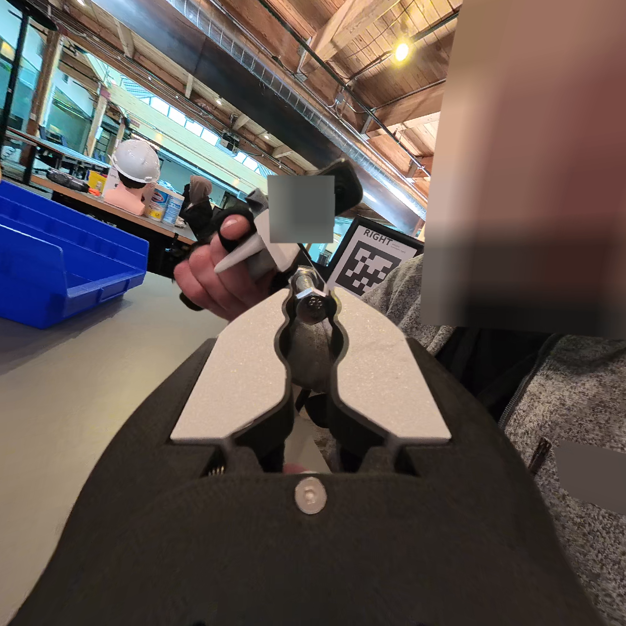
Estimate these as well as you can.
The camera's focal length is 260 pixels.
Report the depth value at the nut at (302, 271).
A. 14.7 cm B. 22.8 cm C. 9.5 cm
A
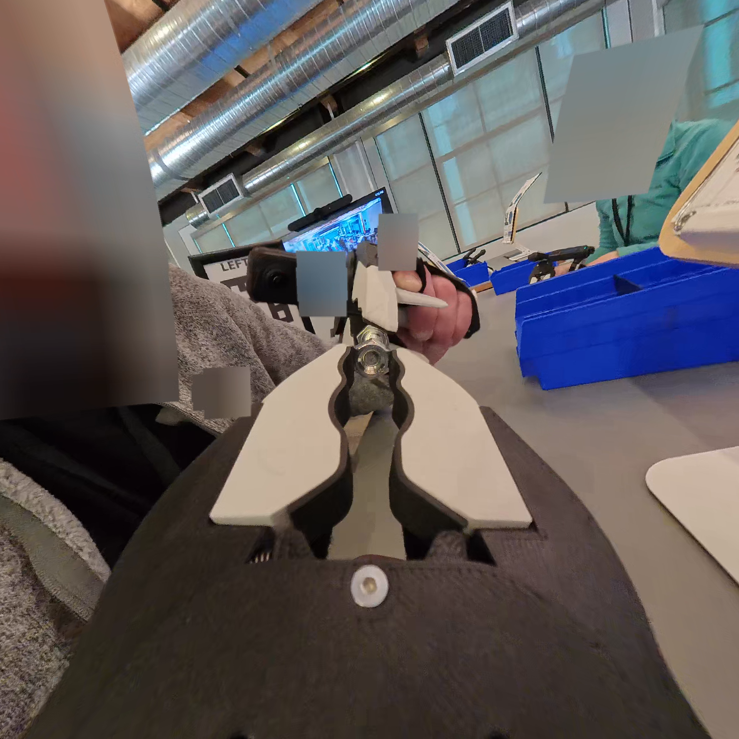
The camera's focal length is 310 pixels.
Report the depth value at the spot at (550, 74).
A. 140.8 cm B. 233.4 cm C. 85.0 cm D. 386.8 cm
D
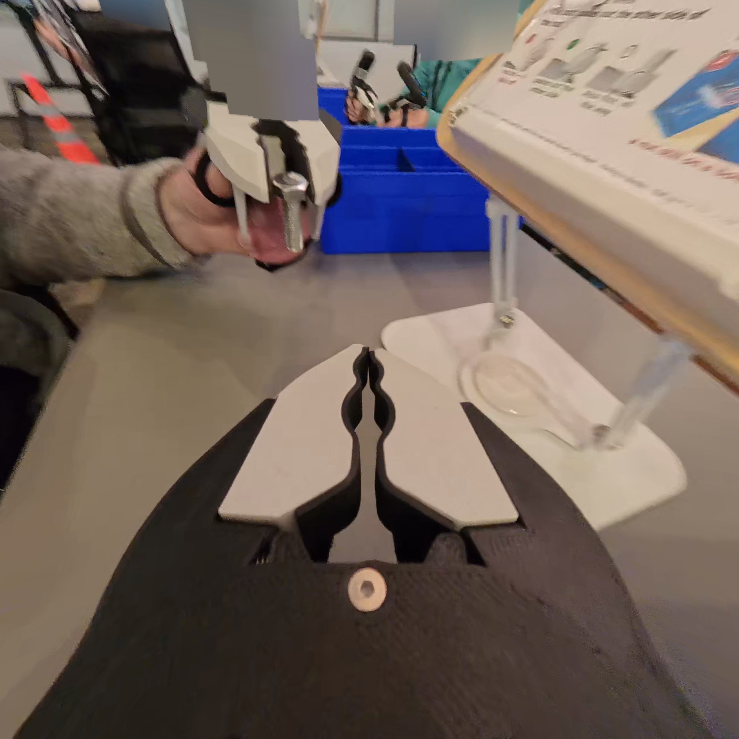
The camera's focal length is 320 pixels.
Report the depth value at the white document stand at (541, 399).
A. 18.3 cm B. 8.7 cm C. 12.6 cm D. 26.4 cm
D
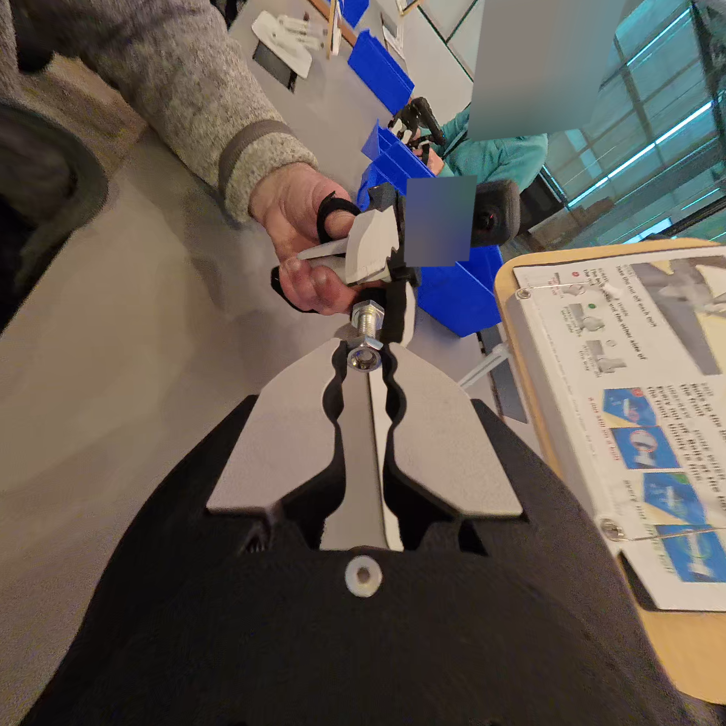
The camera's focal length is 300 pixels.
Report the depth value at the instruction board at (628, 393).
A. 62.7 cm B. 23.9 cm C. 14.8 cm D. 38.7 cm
B
